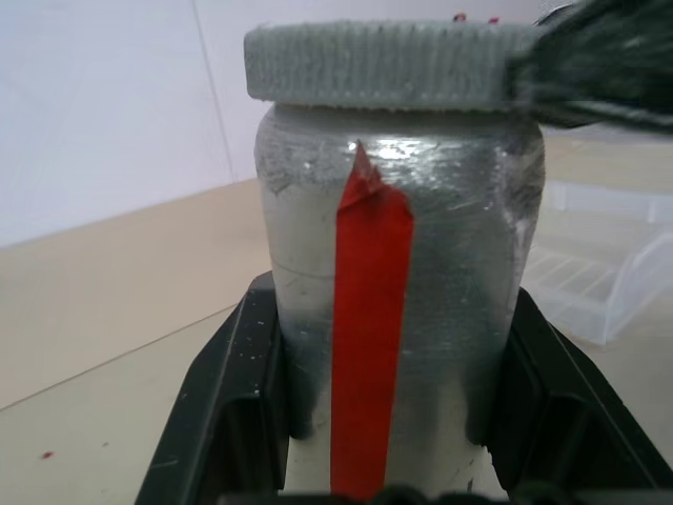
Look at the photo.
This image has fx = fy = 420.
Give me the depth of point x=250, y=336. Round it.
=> 7 cm
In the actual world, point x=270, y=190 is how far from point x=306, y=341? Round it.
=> 2 cm
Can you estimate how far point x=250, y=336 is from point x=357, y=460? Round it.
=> 3 cm
